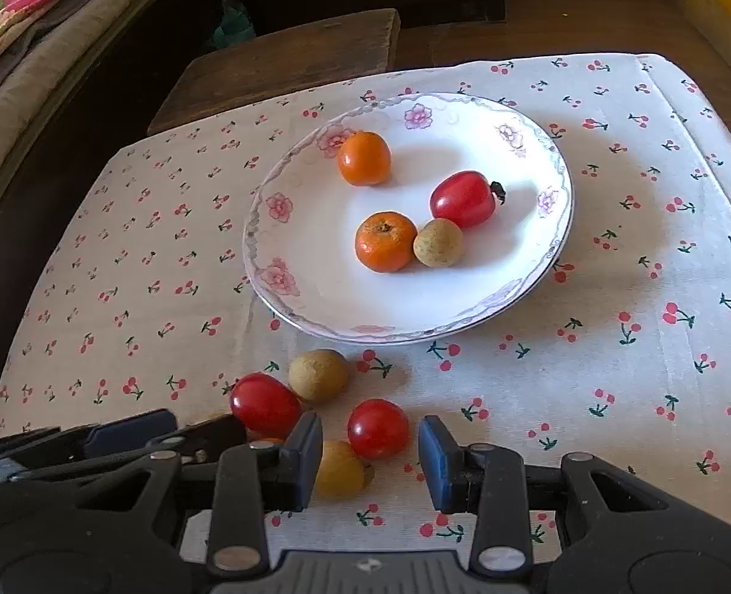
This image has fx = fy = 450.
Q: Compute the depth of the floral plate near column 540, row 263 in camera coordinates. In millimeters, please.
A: about 194 mm
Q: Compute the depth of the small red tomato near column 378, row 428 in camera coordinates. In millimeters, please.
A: about 190 mm
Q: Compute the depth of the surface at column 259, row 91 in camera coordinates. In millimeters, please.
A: about 411 mm
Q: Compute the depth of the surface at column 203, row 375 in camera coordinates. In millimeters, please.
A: about 253 mm
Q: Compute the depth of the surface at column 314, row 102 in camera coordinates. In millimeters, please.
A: about 367 mm
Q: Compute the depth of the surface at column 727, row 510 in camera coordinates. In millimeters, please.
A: about 137 mm
